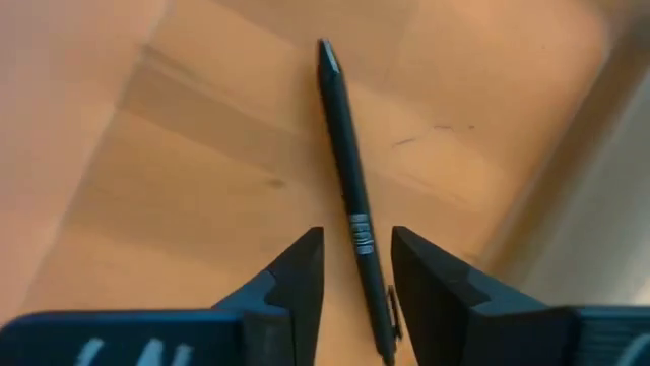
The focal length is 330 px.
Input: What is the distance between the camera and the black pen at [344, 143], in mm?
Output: Somewhere near 126 mm.
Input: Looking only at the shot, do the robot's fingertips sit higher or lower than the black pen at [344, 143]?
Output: The robot's fingertips are lower in the shot.
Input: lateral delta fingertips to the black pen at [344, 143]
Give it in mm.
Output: 6 mm to the left, more or less.
